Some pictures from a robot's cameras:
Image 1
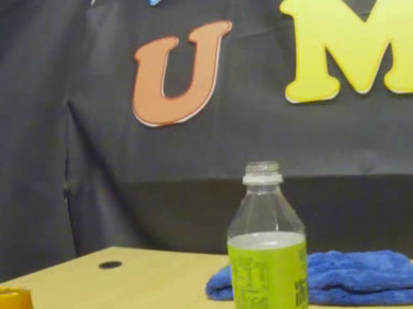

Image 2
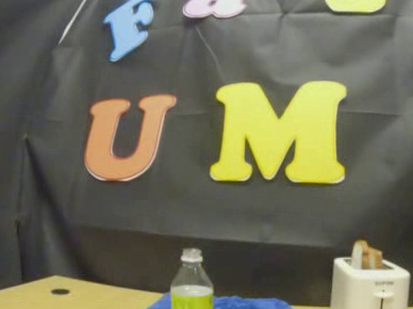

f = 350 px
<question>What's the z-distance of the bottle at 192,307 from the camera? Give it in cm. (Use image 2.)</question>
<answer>Its depth is about 41.0 centimetres.</answer>
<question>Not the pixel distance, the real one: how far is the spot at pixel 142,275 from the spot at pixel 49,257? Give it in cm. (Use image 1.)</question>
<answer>It comes to 59.0 centimetres.</answer>
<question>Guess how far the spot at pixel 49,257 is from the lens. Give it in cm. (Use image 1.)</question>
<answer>102.8 centimetres, roughly.</answer>
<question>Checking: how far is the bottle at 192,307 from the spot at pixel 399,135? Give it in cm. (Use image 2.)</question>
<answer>The distance is about 63.7 centimetres.</answer>
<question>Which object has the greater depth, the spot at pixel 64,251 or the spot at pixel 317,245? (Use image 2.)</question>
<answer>My answer is the spot at pixel 64,251.</answer>
